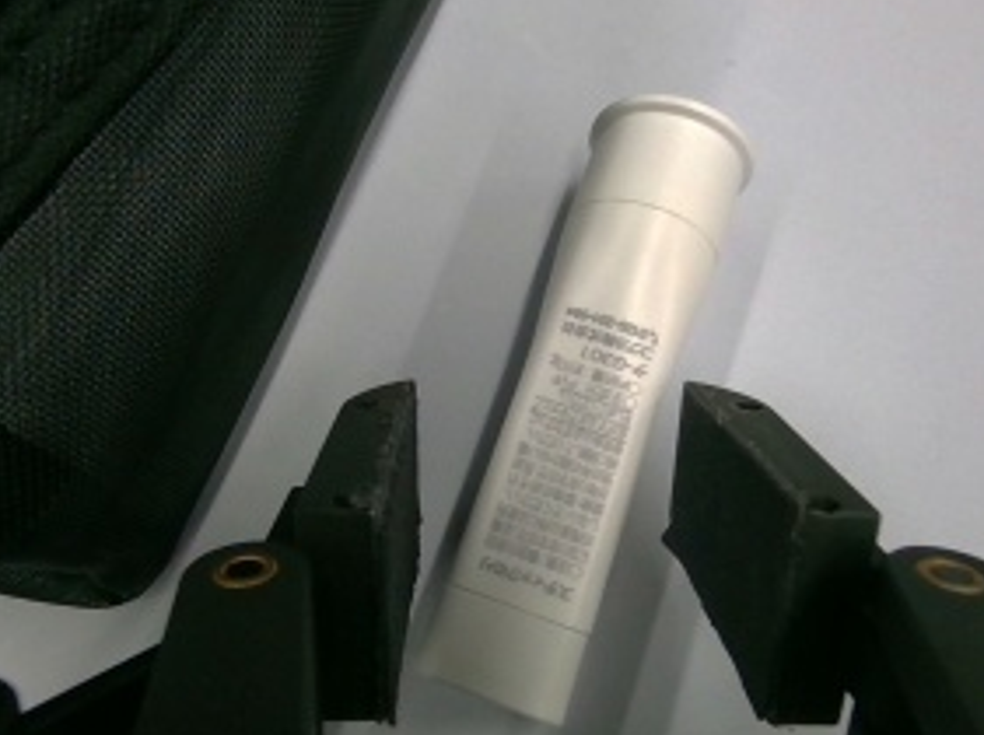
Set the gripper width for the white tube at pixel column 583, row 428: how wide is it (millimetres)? 19 millimetres
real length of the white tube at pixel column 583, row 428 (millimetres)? 90 millimetres
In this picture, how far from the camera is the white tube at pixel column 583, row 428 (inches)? 4.0 inches
